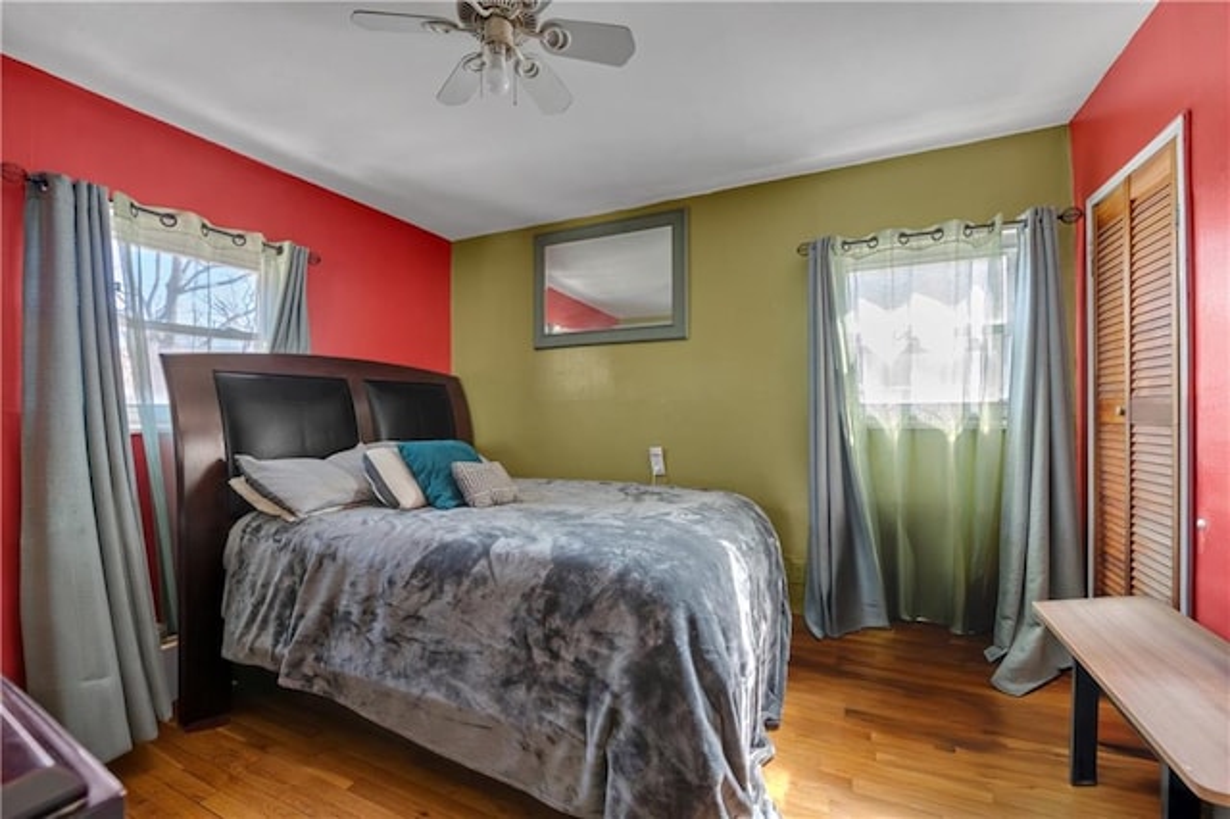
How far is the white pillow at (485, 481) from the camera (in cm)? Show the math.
Edges: (456, 483), (515, 484)
True span ≈ 25.1 cm
Span in the image = √((515 - 456)² + (484 - 483)²) = 59 px
Focal length ≈ 530 px
Distance from the camera = focal length × true span / span in the image = 530 × 25.1 / 59 = 225.5 cm
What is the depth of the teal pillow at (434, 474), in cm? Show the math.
Edges: (401, 458), (482, 458)
True span ≈ 34.7 cm
Span in the image = 482 - 401 = 81 px
Distance from the camera = focal length × true span / span in the image = 530 × 34.7 / 81 = 227.0 cm
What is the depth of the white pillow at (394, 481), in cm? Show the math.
Edges: (371, 445), (408, 510)
True span ≈ 30.8 cm
Span in the image = √((408 - 371)² + (510 - 445)²) = 75 px
Distance from the camera = focal length × true span / span in the image = 530 × 30.8 / 75 = 217.7 cm
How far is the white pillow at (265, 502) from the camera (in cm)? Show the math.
Edges: (232, 477), (291, 520)
True span ≈ 28.4 cm
Span in the image = √((291 - 232)² + (520 - 477)²) = 73 px
Distance from the camera = focal length × true span / span in the image = 530 × 28.4 / 73 = 206.2 cm
